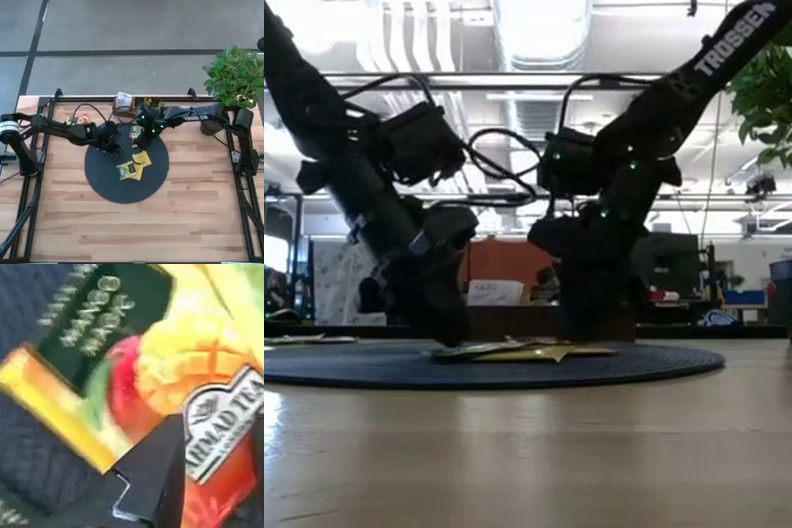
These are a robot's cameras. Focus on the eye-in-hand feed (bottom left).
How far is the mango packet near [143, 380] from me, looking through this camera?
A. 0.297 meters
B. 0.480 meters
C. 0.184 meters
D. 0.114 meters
D
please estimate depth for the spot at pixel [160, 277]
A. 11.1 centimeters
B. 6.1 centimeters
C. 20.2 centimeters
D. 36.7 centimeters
A
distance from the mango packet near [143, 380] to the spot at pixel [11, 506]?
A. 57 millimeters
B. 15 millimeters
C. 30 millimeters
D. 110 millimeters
A
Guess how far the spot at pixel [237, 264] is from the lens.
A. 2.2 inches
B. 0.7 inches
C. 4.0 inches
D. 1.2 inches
C
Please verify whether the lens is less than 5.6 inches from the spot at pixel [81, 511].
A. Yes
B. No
A
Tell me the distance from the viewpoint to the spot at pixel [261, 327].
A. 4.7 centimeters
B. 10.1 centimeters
B
